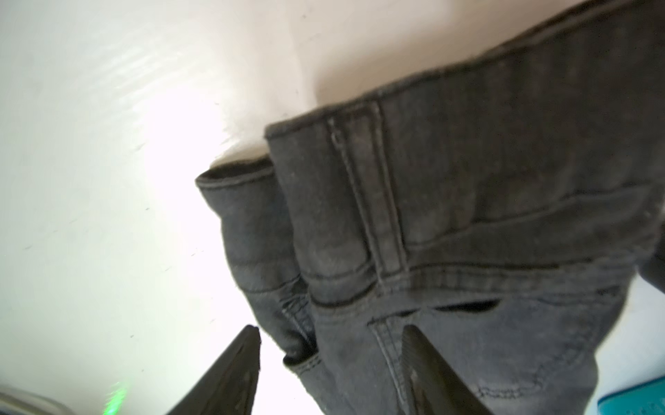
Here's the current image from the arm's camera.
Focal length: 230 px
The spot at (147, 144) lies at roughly 10 centimeters from the camera.
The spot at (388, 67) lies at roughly 9 centimeters from the camera.
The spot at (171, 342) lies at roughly 16 centimeters from the camera.
